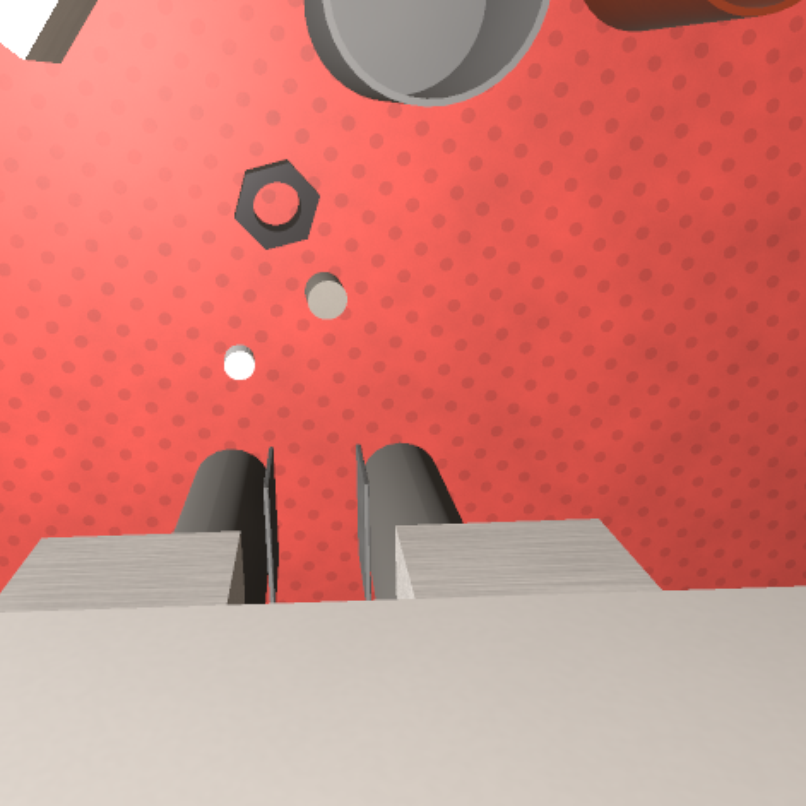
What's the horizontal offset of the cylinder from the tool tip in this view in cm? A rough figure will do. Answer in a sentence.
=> That's 1 centimeter right.
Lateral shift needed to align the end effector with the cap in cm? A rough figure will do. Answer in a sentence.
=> It comes to 4 centimeters left.
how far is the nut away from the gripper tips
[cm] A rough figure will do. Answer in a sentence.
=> Distance is 27 centimeters.
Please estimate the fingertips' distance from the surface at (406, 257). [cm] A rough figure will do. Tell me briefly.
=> About 30 centimeters straight-line.
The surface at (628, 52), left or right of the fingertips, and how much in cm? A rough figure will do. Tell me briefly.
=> Probably 16 centimeters right.
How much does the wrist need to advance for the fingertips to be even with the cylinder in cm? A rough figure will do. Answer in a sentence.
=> The cylinder is 27 centimeters ahead.
